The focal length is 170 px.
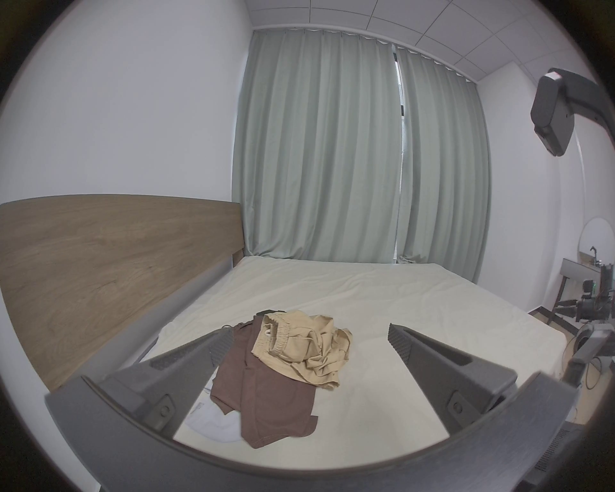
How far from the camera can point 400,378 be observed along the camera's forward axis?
364mm

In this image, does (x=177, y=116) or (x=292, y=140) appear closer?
(x=177, y=116)

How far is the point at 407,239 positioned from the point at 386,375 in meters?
1.43

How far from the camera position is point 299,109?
1.19 m

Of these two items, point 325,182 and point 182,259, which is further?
point 325,182

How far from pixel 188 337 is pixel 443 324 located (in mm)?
1018

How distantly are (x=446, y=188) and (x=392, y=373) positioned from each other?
5.877ft

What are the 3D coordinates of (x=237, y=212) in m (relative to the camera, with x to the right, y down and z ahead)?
(-0.575, -0.273, 1.287)

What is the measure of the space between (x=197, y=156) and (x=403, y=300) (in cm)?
142.7

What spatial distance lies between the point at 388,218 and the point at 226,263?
1443 millimetres

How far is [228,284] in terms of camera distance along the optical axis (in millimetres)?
890

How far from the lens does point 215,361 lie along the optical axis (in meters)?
0.07

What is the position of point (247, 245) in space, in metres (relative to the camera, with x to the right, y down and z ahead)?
(-0.525, -0.009, 1.418)

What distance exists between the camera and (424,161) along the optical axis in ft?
4.11

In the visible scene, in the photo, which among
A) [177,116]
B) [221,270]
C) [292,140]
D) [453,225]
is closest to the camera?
[177,116]

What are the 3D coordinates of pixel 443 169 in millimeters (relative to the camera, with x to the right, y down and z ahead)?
(1386, -774, 1295)

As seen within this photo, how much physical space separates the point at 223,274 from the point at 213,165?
789mm

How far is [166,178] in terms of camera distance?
0.57 m

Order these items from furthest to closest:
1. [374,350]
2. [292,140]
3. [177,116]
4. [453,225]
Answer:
[453,225], [292,140], [177,116], [374,350]

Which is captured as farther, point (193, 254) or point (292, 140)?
point (292, 140)

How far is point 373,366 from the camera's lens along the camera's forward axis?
420 mm

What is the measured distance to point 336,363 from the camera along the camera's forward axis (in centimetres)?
39.0

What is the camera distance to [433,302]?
2.515 feet
